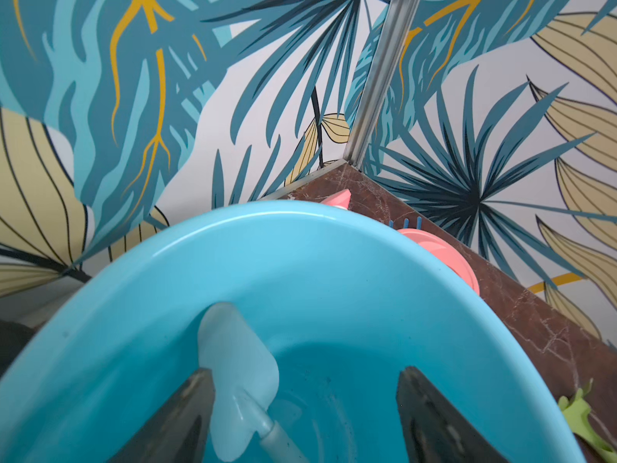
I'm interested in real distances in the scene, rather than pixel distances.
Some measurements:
Input: distance between the spot at (537,332) and the spot at (540,57)?
Output: 36.1 centimeters.
Input: What's the distance from my viewpoint to the spot at (540,57)?
Output: 36.2 centimeters.
Input: How far off is the spot at (83,147) from whoever took this picture?
Output: 23.4 centimeters.
Input: How much is the distance from the spot at (587,396) to the spot at (83,147)?
Output: 62.3 centimeters.
Input: what's the real distance the spot at (157,349) to the spot at (461,303)
Output: 17.5 centimeters.
Input: Need depth of the spot at (587,396) from the camera.
Output: 33.0 centimeters.
Input: The spot at (461,303) — depth?
Output: 14.9 centimeters.
Input: distance from camera to the spot at (23,131)?
Output: 20.0 centimeters.
